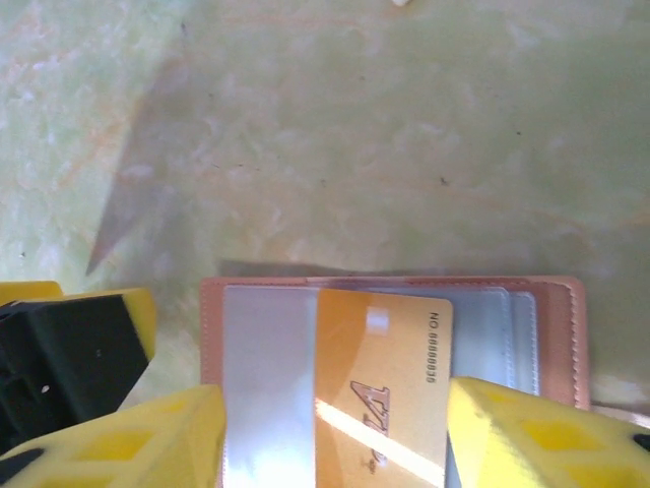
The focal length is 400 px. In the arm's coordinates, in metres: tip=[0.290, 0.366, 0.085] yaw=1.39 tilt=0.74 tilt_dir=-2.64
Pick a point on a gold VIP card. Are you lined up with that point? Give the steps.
Gold VIP card: pixel (382, 345)
Going straight down, the gripper lands at: (412, 361)
Offset right in the image ≈ -0.011 m
Offset up in the image ≈ 0.005 m
Image right, in the arm's axes = (cos(yaw), sin(yaw)) = (cos(1.39), sin(1.39)) = (0.180, 0.984)
Image up, in the arm's axes = (-sin(yaw), cos(yaw)) = (-0.984, 0.180)
Move = offset right × image right + offset up × image up = -0.011 × (0.180, 0.984) + 0.005 × (-0.984, 0.180) = (-0.007, -0.010) m
New position = tip + move = (0.290, 0.366) + (-0.007, -0.010) = (0.283, 0.356) m
Length of the move = √((-0.007)² + (-0.010)²) = 0.012 m
Lined up (within 0.02 m)? 0.012 < 0.02, so yes
